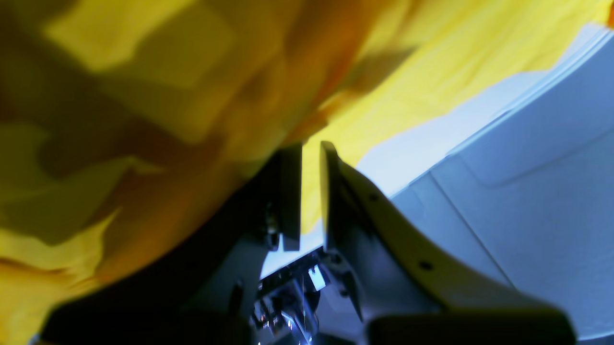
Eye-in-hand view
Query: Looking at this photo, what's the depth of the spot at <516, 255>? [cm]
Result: 52.1 cm
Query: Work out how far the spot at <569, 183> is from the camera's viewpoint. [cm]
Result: 41.2 cm
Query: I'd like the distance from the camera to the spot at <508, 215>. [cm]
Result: 50.7 cm
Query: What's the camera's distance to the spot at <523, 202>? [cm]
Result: 47.7 cm
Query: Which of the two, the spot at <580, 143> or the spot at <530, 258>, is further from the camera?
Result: the spot at <530, 258>
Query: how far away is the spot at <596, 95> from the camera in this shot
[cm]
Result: 35.2 cm
